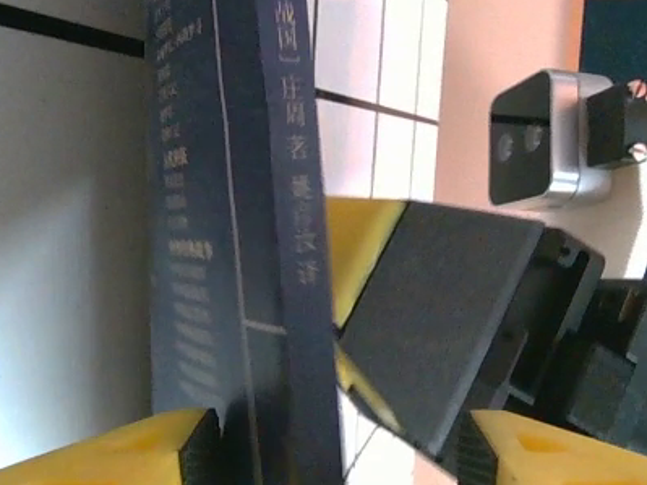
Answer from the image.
[INFO] more remote of the spot at pixel (x=291, y=291) and the spot at pixel (x=558, y=391): The spot at pixel (x=558, y=391)
[INFO] depth reading for the spot at pixel (x=248, y=292): 9 cm
[INFO] closest between the spot at pixel (x=351, y=416) and the spot at pixel (x=224, y=115): The spot at pixel (x=224, y=115)
[INFO] the spot at pixel (x=568, y=180) range from camera: 20 cm
